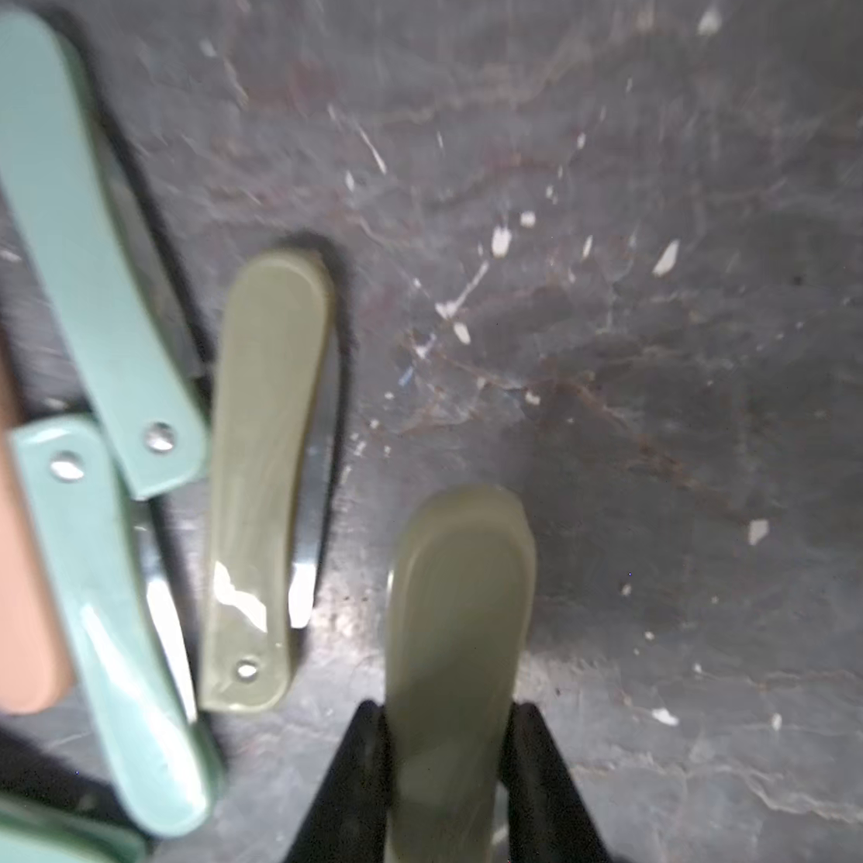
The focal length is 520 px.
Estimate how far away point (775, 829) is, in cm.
12.9
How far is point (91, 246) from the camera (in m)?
0.110
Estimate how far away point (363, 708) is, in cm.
9.2
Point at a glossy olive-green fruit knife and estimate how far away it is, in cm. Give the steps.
Location: (279, 347)
Edges: (257, 710), (284, 250)
Apparent size = √((284 − 257)² + (710 − 250)²) = 461 px
Actual size ≈ 9.9 cm
Distance from the camera = focal length × actual size ÷ apparent size = 520 × 9.9 ÷ 461 = 11.2 cm
